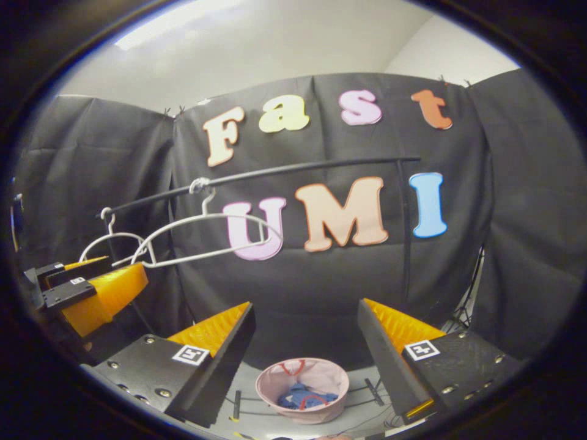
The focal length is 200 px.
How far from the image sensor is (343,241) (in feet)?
2.570

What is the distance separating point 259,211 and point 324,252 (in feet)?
1.187

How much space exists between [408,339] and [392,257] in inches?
29.22

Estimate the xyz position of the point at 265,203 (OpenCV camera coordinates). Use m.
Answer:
(-0.127, -0.083, 0.880)

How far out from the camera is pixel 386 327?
0.314ft

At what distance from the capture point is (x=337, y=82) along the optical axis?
2.427 ft

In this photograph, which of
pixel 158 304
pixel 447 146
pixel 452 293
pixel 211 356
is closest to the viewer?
pixel 211 356

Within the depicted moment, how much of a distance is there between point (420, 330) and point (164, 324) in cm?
131.6

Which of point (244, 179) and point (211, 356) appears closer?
point (211, 356)

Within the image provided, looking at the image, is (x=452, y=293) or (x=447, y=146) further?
(x=452, y=293)

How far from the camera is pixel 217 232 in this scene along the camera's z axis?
94.3cm

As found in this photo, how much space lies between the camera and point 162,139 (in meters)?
0.931

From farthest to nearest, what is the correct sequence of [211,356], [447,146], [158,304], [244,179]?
[158,304]
[447,146]
[244,179]
[211,356]

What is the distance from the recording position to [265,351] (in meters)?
0.918

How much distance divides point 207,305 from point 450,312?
1449mm

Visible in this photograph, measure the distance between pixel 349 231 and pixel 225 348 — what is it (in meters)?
0.745

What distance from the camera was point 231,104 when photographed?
0.921m

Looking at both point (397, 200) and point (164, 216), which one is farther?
point (164, 216)

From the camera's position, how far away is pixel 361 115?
723 mm

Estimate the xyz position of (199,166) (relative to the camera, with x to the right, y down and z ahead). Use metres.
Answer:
(-0.552, -0.353, 1.004)

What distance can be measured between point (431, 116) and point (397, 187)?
0.463 m

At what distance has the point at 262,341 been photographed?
0.908 meters

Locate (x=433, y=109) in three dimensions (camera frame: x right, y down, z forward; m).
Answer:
(0.647, -0.605, 0.594)
